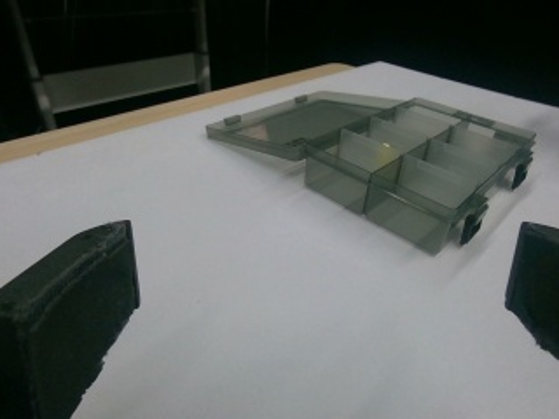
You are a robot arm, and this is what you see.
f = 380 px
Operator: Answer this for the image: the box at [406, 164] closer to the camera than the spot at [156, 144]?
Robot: yes
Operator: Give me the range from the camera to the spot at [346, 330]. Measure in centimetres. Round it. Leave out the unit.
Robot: 22
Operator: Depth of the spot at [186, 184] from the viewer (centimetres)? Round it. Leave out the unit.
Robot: 34
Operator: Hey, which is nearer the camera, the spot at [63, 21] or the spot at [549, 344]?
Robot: spot at [549, 344]
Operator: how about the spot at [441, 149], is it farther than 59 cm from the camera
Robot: no
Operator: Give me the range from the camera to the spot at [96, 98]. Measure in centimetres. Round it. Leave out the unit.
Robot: 177
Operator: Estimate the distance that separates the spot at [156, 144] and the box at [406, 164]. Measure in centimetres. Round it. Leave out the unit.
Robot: 25
